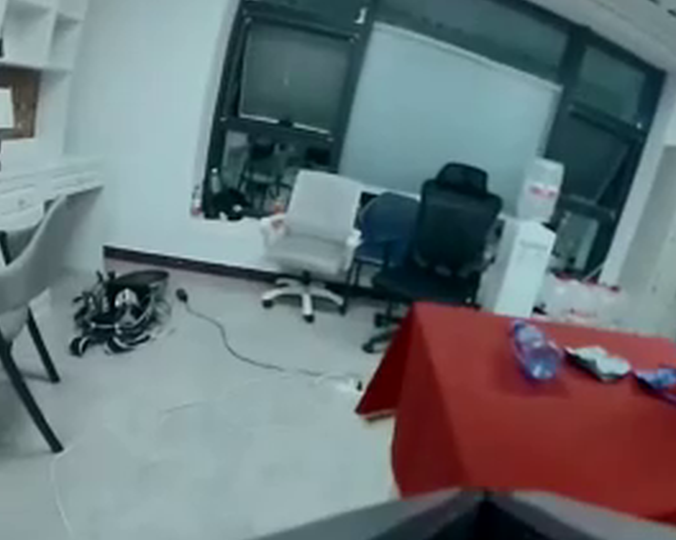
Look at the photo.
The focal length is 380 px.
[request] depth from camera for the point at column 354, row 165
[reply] 3018 mm.
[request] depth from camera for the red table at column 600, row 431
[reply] 441 mm.
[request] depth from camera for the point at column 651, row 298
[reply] 2467 mm.
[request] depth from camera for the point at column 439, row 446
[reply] 477 mm.
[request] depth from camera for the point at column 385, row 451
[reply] 1430 mm.
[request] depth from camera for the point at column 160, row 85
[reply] 2545 mm.
